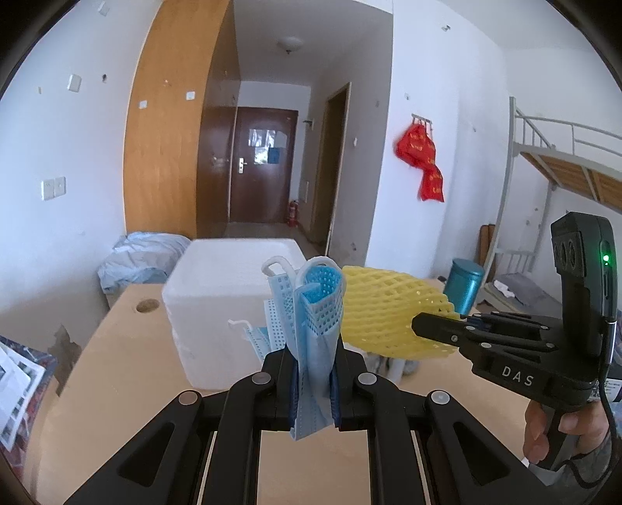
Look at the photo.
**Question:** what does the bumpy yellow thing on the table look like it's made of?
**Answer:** foam or soft rubber

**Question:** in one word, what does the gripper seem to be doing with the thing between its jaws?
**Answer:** holding

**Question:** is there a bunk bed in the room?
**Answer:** yes, on the right

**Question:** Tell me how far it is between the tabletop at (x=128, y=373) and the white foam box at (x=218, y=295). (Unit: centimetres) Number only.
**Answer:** 24.0

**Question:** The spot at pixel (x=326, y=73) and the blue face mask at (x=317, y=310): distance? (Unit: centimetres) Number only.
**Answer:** 369.1

